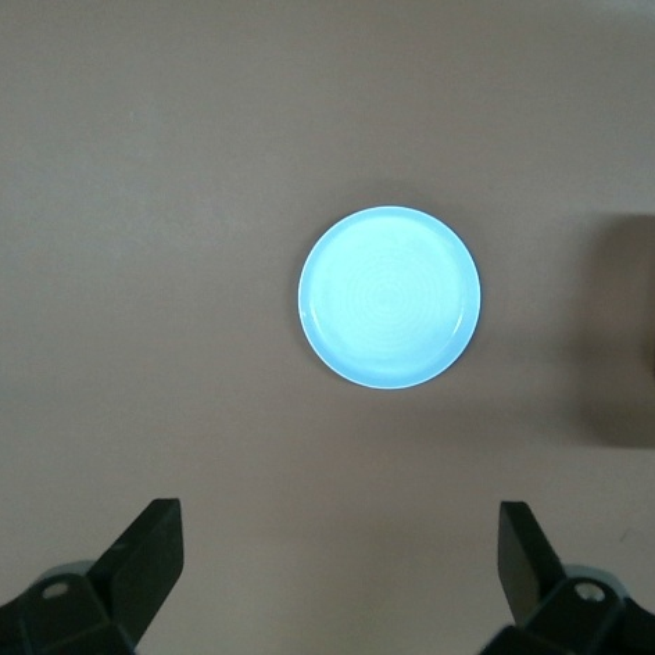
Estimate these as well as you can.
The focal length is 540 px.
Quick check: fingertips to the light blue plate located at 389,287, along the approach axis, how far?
40.3 cm.
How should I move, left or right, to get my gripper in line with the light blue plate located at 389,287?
Right.
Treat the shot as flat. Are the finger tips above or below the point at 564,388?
Below.
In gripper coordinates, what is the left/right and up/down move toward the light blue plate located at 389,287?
2.6 cm right / 6.9 cm up.
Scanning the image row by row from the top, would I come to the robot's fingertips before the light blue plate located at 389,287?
No.
